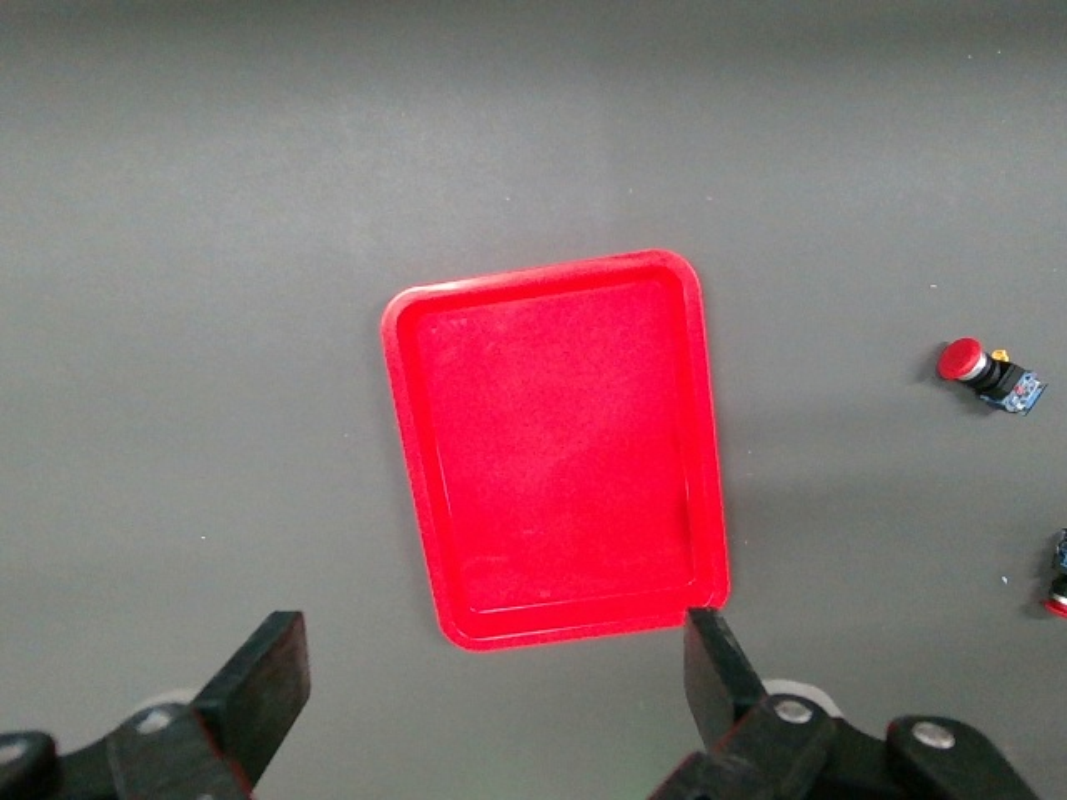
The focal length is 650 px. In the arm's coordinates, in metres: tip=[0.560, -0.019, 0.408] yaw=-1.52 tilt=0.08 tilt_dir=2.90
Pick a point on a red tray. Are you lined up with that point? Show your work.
Red tray: at (561, 449)
Going straight down, the gripper lands at: (537, 401)
Error right in the image ≈ 0.021 m
Error up in the image ≈ -0.044 m
Image right, in the arm's axes = (cos(yaw), sin(yaw)) = (cos(-1.52), sin(-1.52)) = (0.051, -0.999)
Image up, in the arm's axes = (-sin(yaw), cos(yaw)) = (0.999, 0.051)
Move = error right · image right + error up · image up = 0.021 · (0.051, -0.999) + (-0.044) · (0.999, 0.051) = (-0.043, -0.023) m
Goal = tip + move = (0.560, -0.019) + (-0.043, -0.023) = (0.517, -0.042) m
Distance to move = √((-0.043)² + (-0.023)²) = 0.049 m
Lined up (within 0.02 m)? 0.049 ≥ 0.02, so no
